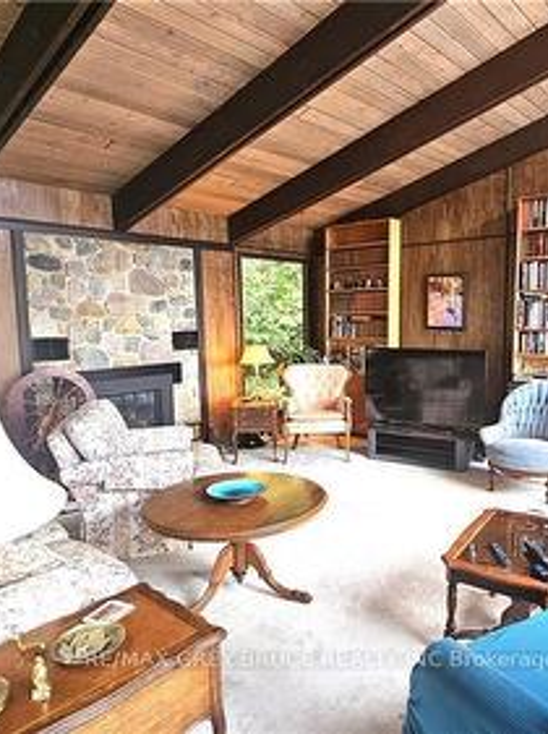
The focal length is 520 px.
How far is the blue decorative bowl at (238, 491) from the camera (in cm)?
263.5
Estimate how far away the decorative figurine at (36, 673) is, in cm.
119.2
